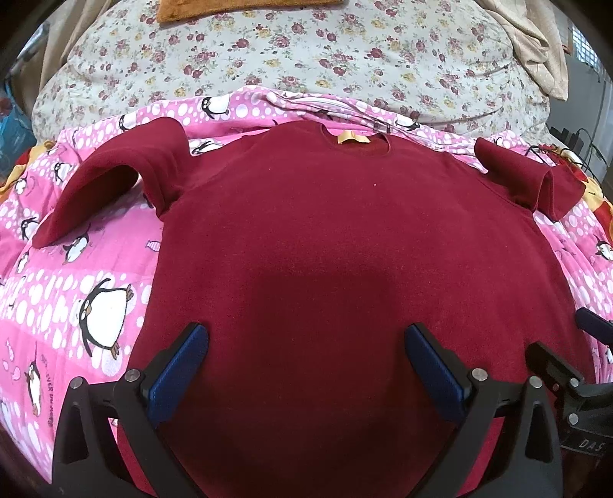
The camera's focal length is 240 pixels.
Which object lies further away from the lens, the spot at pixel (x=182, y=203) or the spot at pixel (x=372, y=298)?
Comparing the spot at pixel (x=182, y=203) with the spot at pixel (x=372, y=298), the object at greater depth is the spot at pixel (x=182, y=203).
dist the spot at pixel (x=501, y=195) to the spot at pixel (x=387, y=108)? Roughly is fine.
The spot at pixel (x=387, y=108) lies at a distance from the spot at pixel (x=501, y=195) of about 23 cm.
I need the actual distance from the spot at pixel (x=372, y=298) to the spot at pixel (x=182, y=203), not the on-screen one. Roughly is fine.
As the crow flies, the spot at pixel (x=372, y=298) to the spot at pixel (x=182, y=203) is 15 cm.
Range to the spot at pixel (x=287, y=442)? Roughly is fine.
The spot at pixel (x=287, y=442) sits 7 cm from the camera.
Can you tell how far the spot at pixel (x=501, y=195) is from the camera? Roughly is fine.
The camera sees the spot at pixel (x=501, y=195) at a depth of 21 cm.
